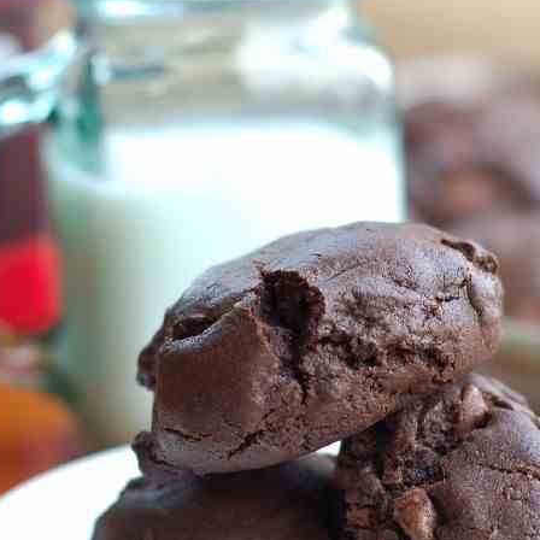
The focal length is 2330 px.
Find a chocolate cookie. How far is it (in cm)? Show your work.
Location: (313, 342)
Edges: (136, 444), (494, 266)
Apparent span = √((494 − 136)² + (444 − 266)²) = 400 px
Physical span ≈ 6.6 cm
Distance = focal length × physical span / apparent span = 2330 × 6.6 / 400 = 38.4 cm
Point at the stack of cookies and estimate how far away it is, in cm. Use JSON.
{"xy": [393, 479], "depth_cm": 38.5}
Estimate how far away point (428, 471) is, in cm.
38.7
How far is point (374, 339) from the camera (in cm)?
38.0
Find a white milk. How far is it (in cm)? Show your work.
Location: (189, 232)
Edges: (64, 330), (389, 138)
Apparent span = √((389 − 64)² + (330 − 138)²) = 377 px
Physical span ≈ 9.0 cm
Distance = focal length × physical span / apparent span = 2330 × 9.0 / 377 = 55.6 cm
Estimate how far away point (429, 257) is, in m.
0.393
